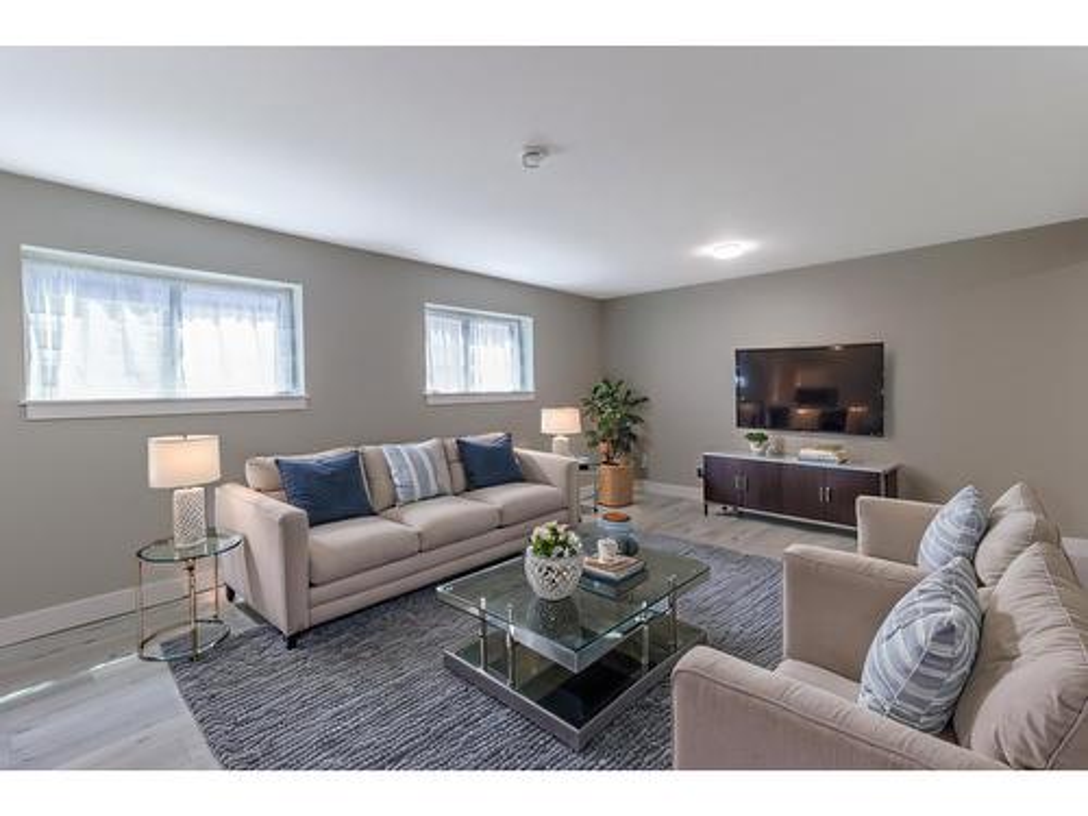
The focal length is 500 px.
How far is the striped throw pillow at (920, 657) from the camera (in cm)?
103.9
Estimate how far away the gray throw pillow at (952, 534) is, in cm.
174.5
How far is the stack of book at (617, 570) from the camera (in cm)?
233.4
